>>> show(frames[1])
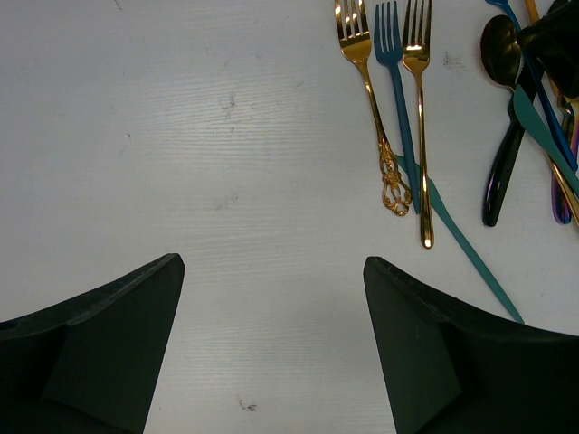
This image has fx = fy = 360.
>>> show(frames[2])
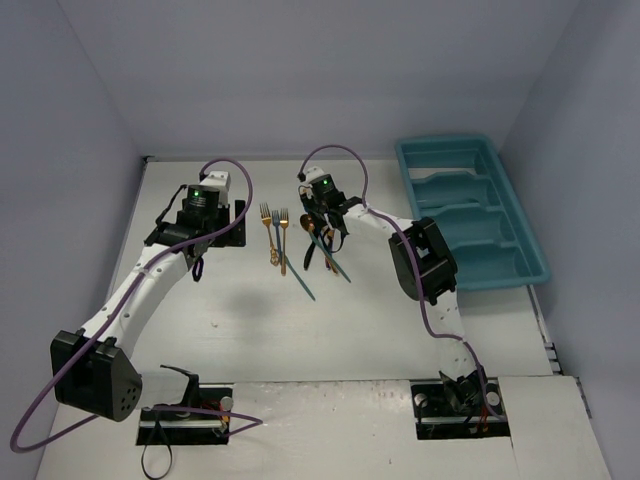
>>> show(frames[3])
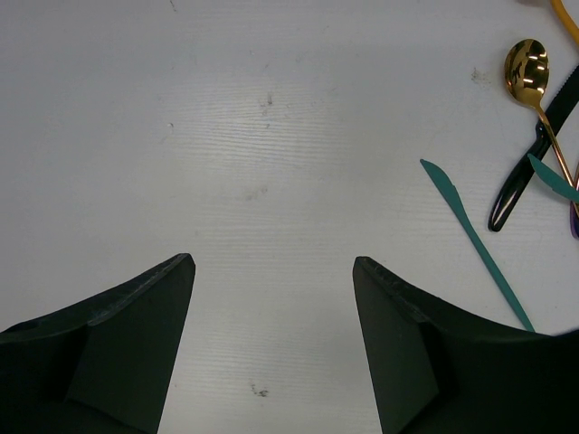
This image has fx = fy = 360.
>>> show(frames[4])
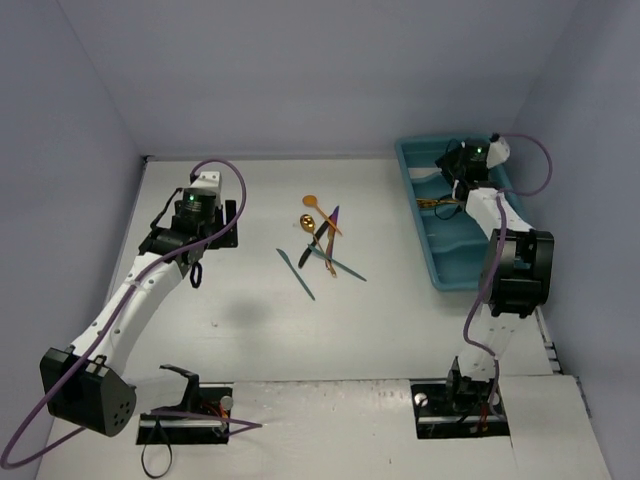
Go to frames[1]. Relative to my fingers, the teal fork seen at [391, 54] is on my right.
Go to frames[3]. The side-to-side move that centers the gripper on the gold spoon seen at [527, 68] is 21 cm to the right.
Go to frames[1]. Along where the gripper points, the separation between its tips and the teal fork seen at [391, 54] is 22 cm.
